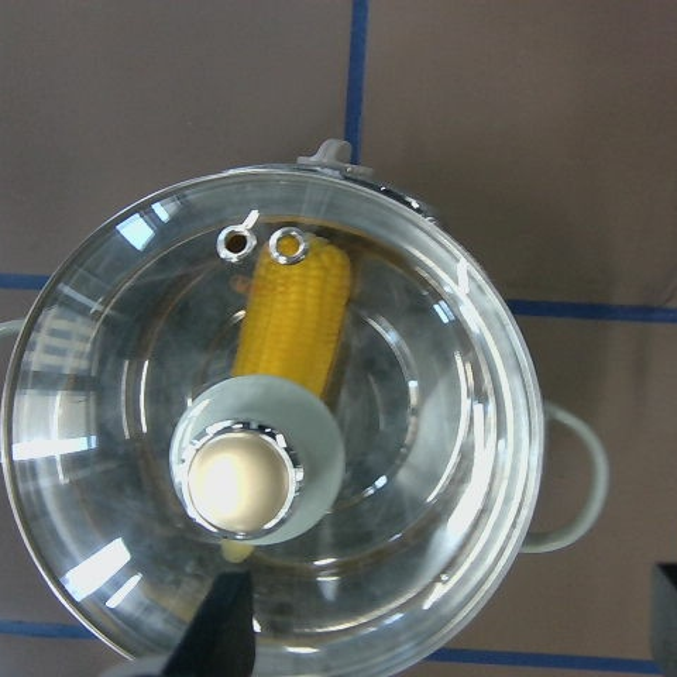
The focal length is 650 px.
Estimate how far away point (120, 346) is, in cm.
31.7
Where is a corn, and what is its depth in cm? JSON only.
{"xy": [296, 303], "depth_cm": 32.3}
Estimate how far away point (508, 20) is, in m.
0.400
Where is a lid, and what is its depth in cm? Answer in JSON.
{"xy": [389, 447], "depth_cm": 38.3}
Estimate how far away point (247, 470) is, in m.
0.233
